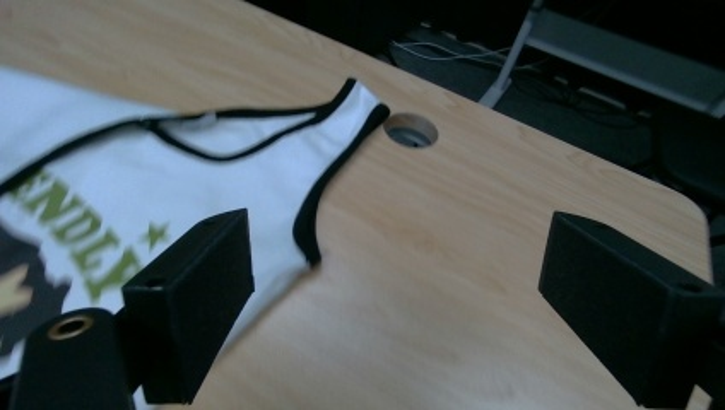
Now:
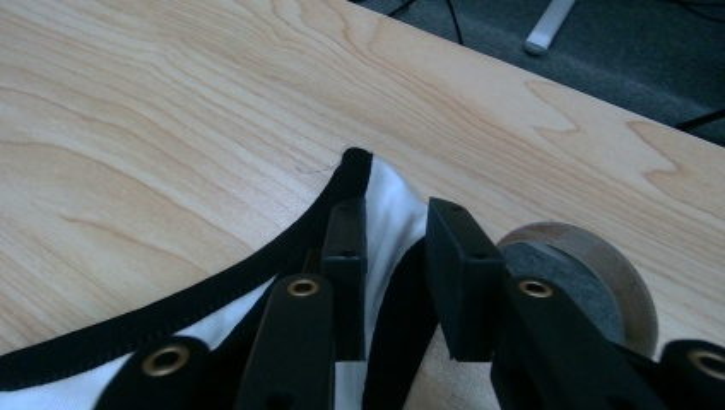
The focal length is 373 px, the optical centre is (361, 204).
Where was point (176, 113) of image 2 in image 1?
[273, 69]
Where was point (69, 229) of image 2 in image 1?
[238, 95]
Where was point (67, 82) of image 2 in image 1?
[227, 55]
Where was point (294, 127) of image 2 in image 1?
[320, 78]
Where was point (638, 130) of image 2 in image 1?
[447, 94]
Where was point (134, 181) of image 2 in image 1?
[260, 86]
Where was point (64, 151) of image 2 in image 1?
[231, 74]
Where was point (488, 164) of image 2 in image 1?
[390, 96]
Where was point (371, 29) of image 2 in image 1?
[351, 54]
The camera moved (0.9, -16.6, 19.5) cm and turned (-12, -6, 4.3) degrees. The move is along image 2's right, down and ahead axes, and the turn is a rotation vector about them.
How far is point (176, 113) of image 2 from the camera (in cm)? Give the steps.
In image 1: (273, 69)
Lens distortion: small
With the camera's turn undone = (273, 69) rotated by (12, 6, -4.3) degrees = (293, -17)
Parallax in y = -17 - 113 = -130 px
Pixels from centre = -17 - 204 = -221 px
Depth = (focal length * move down - pixels from centre * move ahead) / parallax = (373 * (-16.6) - (-221) * 19.5) / (-130) = (-6191.8 - (-4309.5)) / (-130) = -1882.3 / (-130) = 14.5 cm
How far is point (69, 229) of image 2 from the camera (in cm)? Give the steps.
In image 1: (238, 95)
Lens distortion: small
With the camera's turn undone = (238, 95) rotated by (12, 6, -4.3) degrees = (260, 17)
Parallax in y = 17 - 229 = -212 px
Pixels from centre = 17 - 204 = -187 px
Depth = (focal length * move down - pixels from centre * move ahead) / parallax = (373 * (-16.6) - (-187) * 19.5) / (-212) = (-6191.8 - (-3646.5)) / (-212) = -2545.3 / (-212) = 12.0 cm
